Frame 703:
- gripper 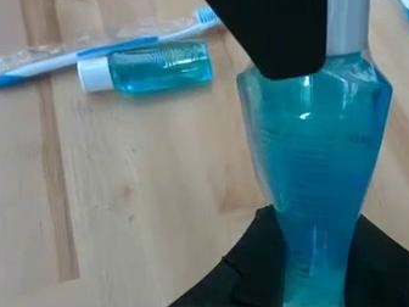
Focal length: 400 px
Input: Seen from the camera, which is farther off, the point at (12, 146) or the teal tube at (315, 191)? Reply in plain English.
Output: The point at (12, 146) is further away.
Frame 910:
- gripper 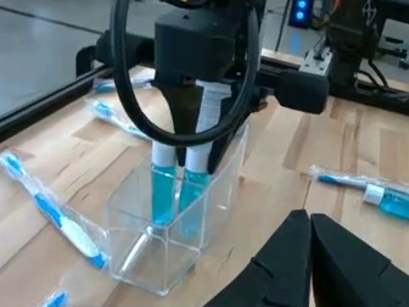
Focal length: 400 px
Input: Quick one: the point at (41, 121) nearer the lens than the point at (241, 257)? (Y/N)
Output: N.
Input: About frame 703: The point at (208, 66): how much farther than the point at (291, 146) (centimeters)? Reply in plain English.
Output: Approximately 22.2 cm.
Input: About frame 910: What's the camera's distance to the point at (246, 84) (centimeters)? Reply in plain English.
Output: I'd estimate 27.9 cm.
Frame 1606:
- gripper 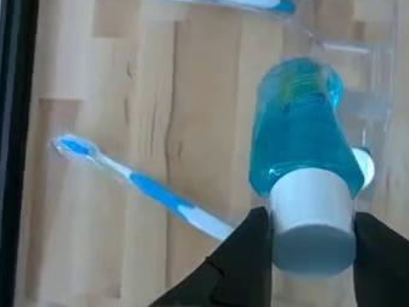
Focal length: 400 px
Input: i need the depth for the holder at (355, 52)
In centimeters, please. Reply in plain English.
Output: The camera is 28.7 cm from the holder at (355, 52).
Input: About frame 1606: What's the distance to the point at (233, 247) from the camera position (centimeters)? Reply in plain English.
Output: Its depth is about 8.2 cm.
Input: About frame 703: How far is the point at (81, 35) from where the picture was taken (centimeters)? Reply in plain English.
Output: About 32.6 cm from the camera.
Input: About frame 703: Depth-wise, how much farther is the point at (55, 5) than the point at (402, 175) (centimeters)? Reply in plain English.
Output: by 7.8 cm
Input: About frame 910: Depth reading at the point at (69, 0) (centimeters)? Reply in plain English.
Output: It's roughly 348.3 cm from the lens.
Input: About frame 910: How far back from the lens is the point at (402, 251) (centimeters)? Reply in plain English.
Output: Depth: 32.9 cm.
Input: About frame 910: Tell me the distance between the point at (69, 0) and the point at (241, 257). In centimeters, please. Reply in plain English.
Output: Looks like 360.3 cm.
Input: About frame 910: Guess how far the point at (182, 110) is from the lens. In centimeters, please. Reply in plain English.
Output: That's 32.4 cm.
